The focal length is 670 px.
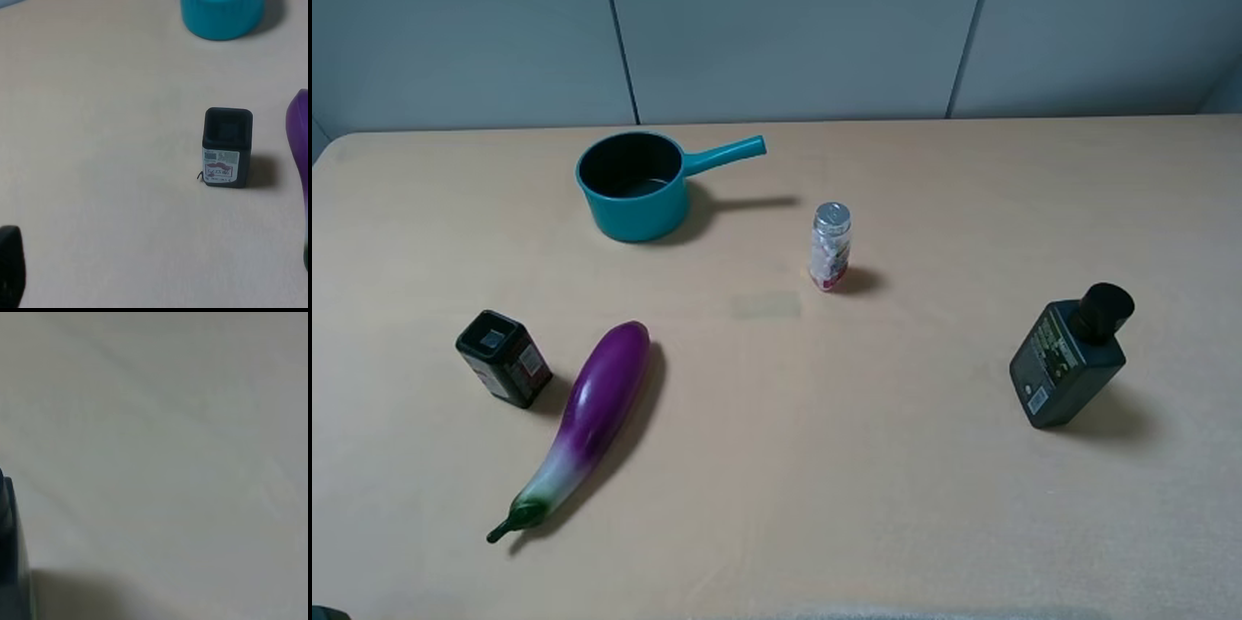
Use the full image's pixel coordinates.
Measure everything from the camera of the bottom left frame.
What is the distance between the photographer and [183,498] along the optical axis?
18.13 inches

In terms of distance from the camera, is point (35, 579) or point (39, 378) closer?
point (35, 579)

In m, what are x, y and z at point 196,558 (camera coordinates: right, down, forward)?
(0.027, 0.060, 0.433)

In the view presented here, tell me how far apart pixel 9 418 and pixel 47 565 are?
0.13m

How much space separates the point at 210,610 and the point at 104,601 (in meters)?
0.07

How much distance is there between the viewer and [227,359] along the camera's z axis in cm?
54.6

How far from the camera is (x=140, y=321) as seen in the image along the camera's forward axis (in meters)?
0.57

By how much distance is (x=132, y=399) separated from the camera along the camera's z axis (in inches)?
20.26

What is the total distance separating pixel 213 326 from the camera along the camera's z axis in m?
0.57

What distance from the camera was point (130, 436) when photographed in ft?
1.61

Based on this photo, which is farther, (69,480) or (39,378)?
(39,378)

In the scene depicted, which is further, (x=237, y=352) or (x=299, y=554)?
(x=237, y=352)

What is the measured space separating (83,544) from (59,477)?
56 millimetres

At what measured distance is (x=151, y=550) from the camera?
43.5 cm

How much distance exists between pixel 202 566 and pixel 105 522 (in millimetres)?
70

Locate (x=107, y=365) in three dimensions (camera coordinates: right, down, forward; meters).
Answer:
(-0.037, -0.082, 0.537)

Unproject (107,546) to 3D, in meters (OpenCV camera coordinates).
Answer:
(-0.030, 0.052, 0.435)

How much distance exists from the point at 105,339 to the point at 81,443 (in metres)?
0.11

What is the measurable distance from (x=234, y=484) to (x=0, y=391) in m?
0.19

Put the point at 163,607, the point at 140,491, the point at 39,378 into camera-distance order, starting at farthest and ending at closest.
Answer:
the point at 39,378 → the point at 140,491 → the point at 163,607

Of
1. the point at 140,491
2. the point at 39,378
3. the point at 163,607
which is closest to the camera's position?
the point at 163,607

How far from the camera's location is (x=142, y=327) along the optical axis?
22.28 inches

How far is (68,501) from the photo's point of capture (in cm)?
45.4
